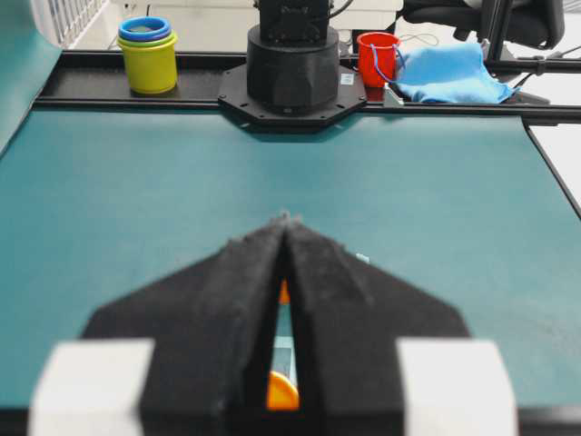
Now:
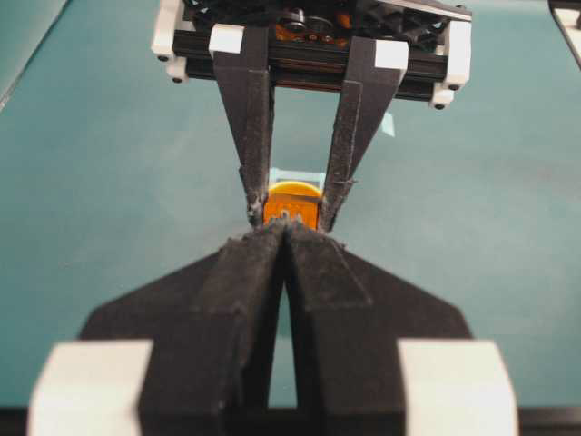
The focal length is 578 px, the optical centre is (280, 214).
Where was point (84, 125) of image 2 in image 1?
[17, 287]
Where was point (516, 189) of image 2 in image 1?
[520, 352]
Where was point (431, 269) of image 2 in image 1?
out of view
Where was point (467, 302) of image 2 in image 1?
out of view
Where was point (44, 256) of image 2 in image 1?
out of view
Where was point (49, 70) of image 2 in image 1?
out of view
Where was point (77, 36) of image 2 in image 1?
[22, 176]
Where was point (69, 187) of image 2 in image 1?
out of view
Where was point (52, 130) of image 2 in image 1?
out of view
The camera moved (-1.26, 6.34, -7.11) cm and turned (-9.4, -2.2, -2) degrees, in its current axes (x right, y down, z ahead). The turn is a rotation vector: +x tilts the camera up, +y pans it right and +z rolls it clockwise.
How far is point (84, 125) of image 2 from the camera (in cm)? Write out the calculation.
Same point in image 1: (17, 287)
Lens distortion: small
With the camera's turn undone = (17, 287) rotated by (9.4, 2.2, 2) degrees = (44, 183)
Shift in y = 183 − 125 = 58 px
Pixels from centre = 183 − 214 = -31 px
Depth = (focal length × move down − pixels from centre × move ahead) / shift = (578 × 6.34 − (-31) × (-7.11)) / 58 = (3664.52 − 220.41) / 58 = 3444.11 / 58 = 59.4 cm
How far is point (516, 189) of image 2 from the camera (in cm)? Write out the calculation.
Same point in image 1: (520, 352)
Lens distortion: small
With the camera's turn undone = (520, 352) rotated by (9.4, 2.2, 2) degrees = (536, 265)
Shift in y = 265 − 189 = 76 px
Pixels from centre = 265 − 214 = 51 px
Depth = (focal length × move down − pixels from centre × move ahead) / shift = (578 × 6.34 − 51 × (-7.11)) / 76 = (3664.52 − (-362.61)) / 76 = 4027.13 / 76 = 53.0 cm
